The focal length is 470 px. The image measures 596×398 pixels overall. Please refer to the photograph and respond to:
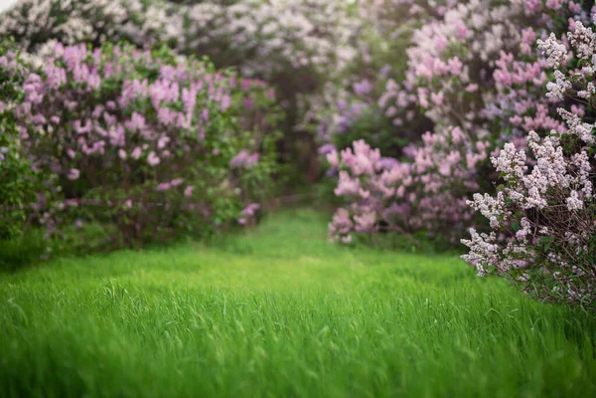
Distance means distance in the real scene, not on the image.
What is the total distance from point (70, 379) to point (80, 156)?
5.11 meters

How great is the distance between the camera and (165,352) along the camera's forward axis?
8.80ft

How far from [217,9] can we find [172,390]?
1272cm

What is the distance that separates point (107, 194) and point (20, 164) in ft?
5.35

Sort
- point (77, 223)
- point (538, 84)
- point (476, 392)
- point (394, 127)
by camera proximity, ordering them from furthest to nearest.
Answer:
1. point (394, 127)
2. point (77, 223)
3. point (538, 84)
4. point (476, 392)

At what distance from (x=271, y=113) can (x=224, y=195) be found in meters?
4.69

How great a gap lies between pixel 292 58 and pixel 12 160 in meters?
10.6

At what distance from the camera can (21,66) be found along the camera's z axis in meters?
5.85

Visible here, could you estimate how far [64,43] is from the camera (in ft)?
30.5

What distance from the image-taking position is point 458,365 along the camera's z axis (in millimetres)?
2502

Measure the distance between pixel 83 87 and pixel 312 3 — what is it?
1147cm

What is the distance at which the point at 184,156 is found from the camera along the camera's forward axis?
7.92m

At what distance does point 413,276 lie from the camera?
5434 millimetres

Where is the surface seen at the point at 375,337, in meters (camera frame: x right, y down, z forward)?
(0.50, 0.89, 2.98)

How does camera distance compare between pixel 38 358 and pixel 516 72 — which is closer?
pixel 38 358

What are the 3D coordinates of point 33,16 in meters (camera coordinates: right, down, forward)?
(-5.26, -3.62, 9.24)

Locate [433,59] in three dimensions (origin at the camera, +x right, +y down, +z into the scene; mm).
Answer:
(2139, -2202, 7344)

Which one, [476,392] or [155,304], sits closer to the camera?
[476,392]

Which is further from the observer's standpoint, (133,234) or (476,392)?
(133,234)

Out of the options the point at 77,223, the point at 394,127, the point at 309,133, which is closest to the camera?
the point at 77,223

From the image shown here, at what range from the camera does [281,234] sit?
10.4m

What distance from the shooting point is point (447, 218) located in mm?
7234

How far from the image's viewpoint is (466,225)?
709 centimetres
